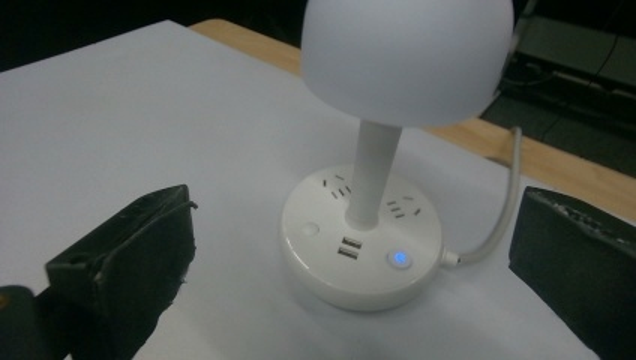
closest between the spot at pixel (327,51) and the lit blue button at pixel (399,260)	the spot at pixel (327,51)
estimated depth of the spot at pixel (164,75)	17in
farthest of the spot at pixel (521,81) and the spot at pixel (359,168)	the spot at pixel (521,81)
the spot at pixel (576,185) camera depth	14in
